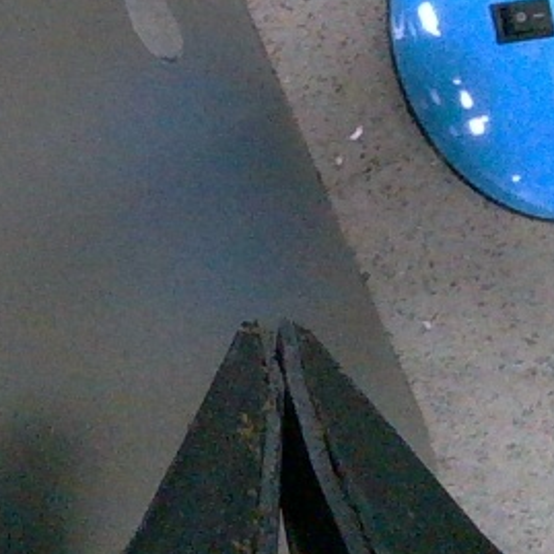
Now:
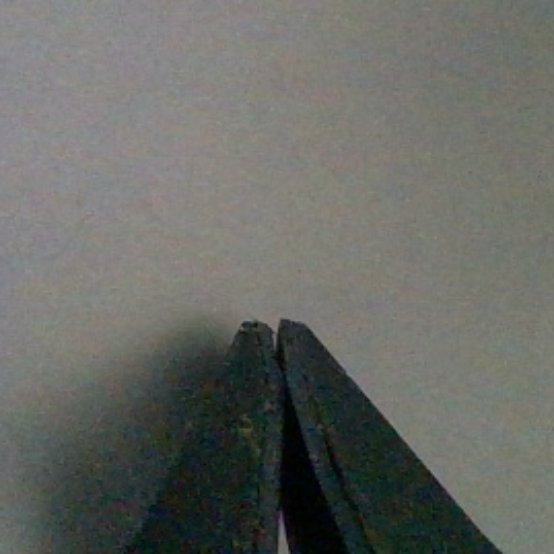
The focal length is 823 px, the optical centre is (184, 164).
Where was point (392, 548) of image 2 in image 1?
on the gripper
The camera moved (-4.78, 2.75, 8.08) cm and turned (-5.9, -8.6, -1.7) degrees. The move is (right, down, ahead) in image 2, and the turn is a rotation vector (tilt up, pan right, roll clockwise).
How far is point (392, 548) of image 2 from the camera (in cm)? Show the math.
Match in image 1: it moves with the camera, so can't triangulate
Depth by eye ≈ 6.4 cm
